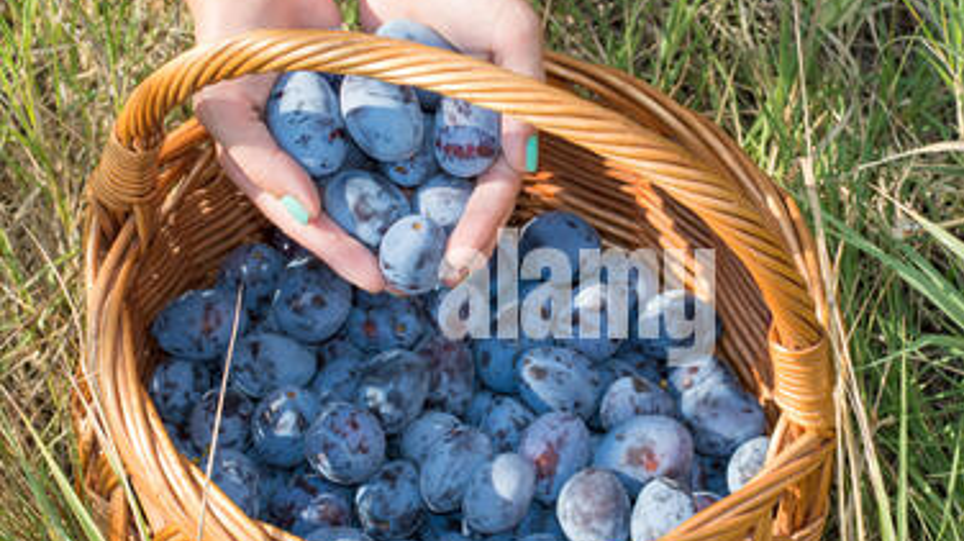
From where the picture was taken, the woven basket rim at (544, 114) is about 71 cm away.
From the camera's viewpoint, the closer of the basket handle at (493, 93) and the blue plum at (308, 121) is the basket handle.
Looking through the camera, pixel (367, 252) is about 85 cm away.
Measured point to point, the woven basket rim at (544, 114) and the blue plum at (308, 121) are 16 cm apart.
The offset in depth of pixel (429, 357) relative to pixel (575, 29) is -20 cm.
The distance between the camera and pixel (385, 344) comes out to 92 cm.
